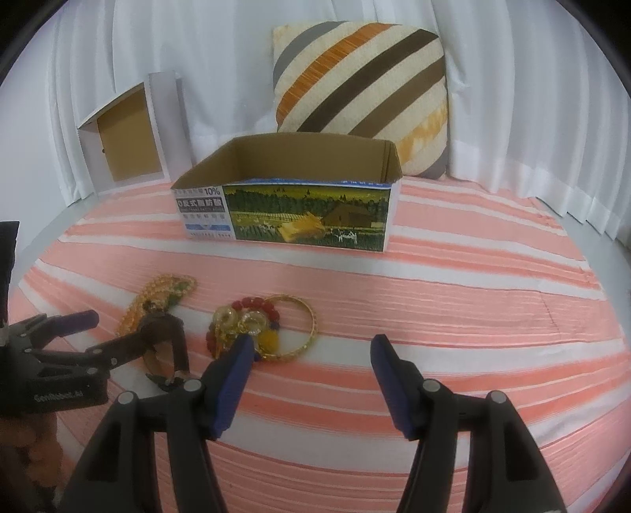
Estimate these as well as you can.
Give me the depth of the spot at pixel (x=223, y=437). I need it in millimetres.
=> 132 millimetres.
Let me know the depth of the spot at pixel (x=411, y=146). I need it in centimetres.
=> Maybe 40.8 centimetres.
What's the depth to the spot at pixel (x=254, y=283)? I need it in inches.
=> Estimated at 9.6 inches.
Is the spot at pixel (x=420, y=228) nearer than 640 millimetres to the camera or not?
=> yes
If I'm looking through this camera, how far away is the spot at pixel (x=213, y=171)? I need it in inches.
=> The camera is 14.0 inches from the spot at pixel (x=213, y=171).
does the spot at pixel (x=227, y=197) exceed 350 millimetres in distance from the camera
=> no
